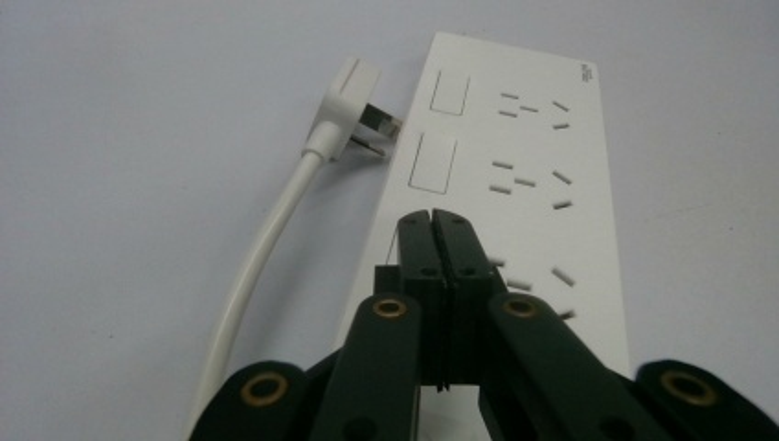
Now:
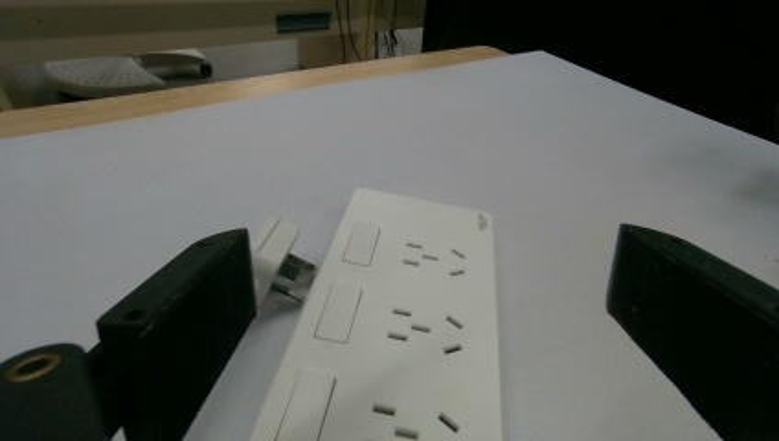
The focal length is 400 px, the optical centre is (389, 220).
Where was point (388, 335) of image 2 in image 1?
[490, 187]
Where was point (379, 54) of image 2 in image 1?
out of view
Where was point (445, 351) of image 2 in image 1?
[554, 207]
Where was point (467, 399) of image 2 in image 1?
[582, 255]
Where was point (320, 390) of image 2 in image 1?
hidden
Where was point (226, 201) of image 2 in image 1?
[286, 50]
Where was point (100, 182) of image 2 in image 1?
[146, 29]
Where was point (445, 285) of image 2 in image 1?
[548, 139]
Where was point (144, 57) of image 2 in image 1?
out of view
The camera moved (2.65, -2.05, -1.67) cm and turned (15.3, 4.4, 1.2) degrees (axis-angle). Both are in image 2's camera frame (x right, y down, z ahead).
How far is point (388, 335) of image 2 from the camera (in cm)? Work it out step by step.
Same point in image 1: (490, 187)
Lens distortion: small
Without the rotation = (490, 187) rotated by (-15.3, -4.4, -1.2) degrees = (459, 293)
Parallax in x = 459 - 388 = 71 px
Pixels from centre = 459 - 389 = 70 px
Depth = (focal length * move right - pixels from centre * move ahead) / parallax = (400 * 2.65 - 70 * (-1.67)) / 71 = (1060 - (-116.9)) / 71 = 1176.9 / 71 = 16.6 cm
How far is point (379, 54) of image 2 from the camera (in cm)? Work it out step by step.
Same point in image 1: out of view, so can't triangulate
Depth by eye ≈ 164.4 cm
